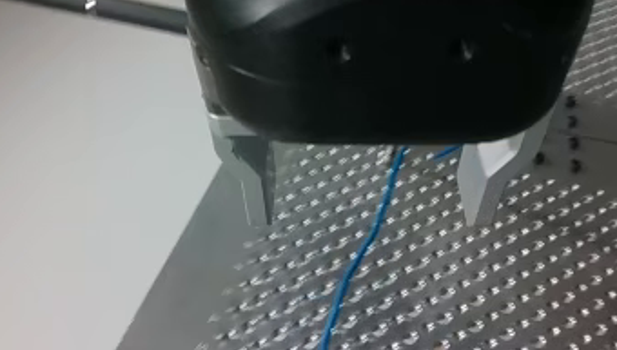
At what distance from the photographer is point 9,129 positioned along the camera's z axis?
150.9cm

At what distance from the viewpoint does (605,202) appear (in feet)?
1.430

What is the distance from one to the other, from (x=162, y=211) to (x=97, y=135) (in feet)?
1.082

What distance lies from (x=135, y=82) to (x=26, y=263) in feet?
2.099

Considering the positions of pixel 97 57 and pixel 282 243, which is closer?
pixel 282 243

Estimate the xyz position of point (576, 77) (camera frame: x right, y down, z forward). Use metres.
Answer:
(0.271, -0.099, 0.552)

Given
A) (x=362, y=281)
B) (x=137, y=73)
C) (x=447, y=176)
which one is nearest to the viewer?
(x=362, y=281)

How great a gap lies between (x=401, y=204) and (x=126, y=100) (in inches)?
52.55

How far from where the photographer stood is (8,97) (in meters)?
1.594

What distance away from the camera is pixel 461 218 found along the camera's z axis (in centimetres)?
42.0

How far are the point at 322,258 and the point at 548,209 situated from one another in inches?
7.32

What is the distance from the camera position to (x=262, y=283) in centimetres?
37.4

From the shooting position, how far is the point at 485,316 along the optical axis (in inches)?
14.27

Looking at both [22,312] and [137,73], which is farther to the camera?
[137,73]

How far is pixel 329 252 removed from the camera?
0.394 meters

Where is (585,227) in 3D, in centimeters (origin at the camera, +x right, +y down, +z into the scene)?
(21.2, 4.0, 41.7)

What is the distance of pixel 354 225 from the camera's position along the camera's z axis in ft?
1.349
